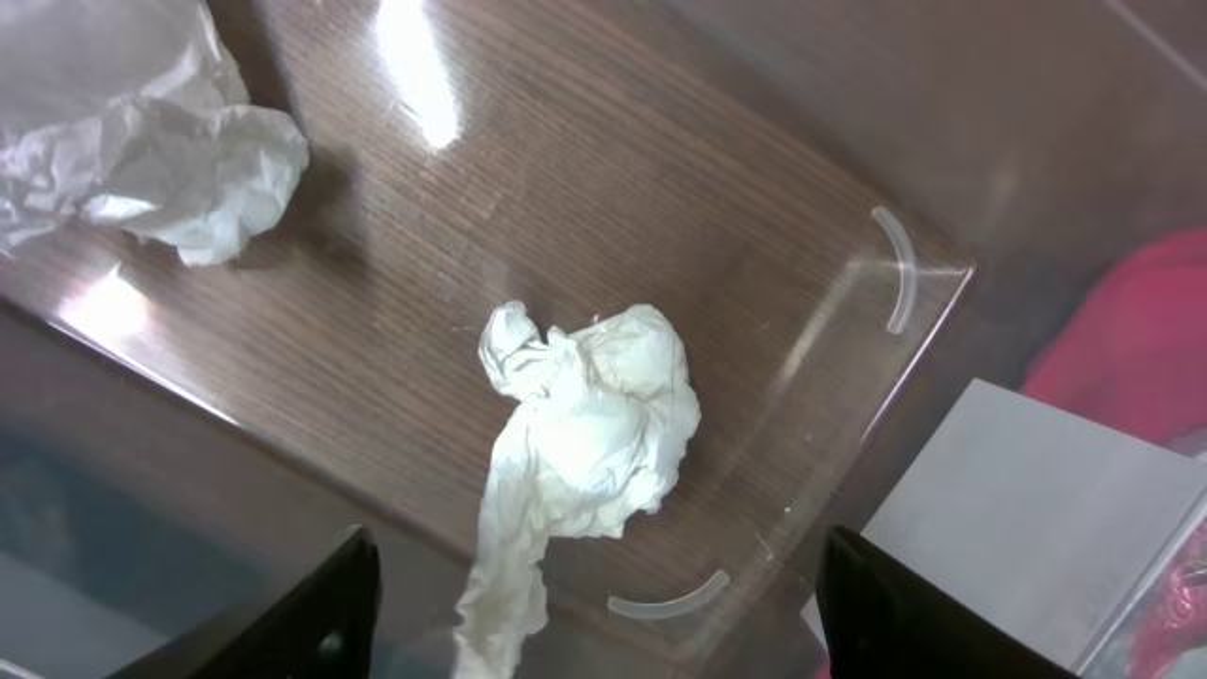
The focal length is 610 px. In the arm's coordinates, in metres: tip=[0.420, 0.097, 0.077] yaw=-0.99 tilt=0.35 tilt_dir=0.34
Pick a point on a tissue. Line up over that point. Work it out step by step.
Tissue: at (606, 417)
Where the gripper would land: (582, 455)
Error right in the picture: about 0.006 m
Error up in the picture: about 0.009 m
Picture right, in the arm's axes = (cos(yaw), sin(yaw)) = (cos(-0.99), sin(-0.99)) = (0.549, -0.836)
Picture up, in the arm's axes = (-sin(yaw), cos(yaw)) = (0.836, 0.549)
Move = error right * picture right + error up * picture up = 0.006 * (0.549, -0.836) + 0.009 * (0.836, 0.549) = (0.011, 0.000) m
New position = tip + move = (0.420, 0.097) + (0.011, 0.000) = (0.431, 0.097) m
Distance to move = sqrt(0.011^2 + 0.000^2) = 0.011 m
Lined up before the move (within 0.02 m)? 0.011 < 0.02, so yes
